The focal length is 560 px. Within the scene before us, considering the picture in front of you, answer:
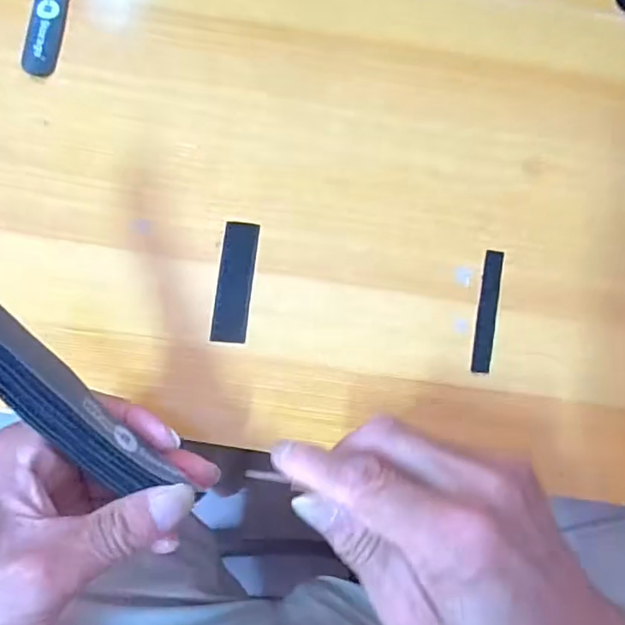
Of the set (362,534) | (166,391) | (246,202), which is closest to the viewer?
(362,534)

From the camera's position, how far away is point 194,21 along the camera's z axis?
0.355 m

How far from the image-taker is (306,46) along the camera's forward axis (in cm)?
35.2

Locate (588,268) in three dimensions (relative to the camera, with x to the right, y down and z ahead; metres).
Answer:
(0.160, -0.025, 0.329)

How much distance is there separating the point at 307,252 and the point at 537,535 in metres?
0.187

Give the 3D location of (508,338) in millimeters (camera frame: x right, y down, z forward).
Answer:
(111, 15, 319)

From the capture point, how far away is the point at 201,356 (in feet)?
1.010

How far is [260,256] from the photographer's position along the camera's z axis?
0.323m

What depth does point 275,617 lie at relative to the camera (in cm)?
38.2

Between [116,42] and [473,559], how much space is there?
0.344 m

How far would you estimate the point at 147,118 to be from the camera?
0.341 m

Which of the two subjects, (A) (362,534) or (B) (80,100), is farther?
(B) (80,100)

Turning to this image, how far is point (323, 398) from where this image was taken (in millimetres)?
307

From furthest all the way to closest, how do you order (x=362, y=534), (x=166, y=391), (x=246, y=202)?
(x=246, y=202), (x=166, y=391), (x=362, y=534)

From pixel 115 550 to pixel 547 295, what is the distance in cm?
26.1

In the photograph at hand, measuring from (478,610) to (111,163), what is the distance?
29.5 cm

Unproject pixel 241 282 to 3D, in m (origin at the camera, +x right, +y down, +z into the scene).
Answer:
(-0.040, -0.017, 0.319)

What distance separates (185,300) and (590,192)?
0.798 ft

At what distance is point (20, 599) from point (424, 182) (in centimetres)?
28.4

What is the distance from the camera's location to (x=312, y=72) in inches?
13.70

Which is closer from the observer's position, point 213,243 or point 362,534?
point 362,534

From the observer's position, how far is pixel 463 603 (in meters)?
0.188

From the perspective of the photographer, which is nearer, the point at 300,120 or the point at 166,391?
the point at 166,391
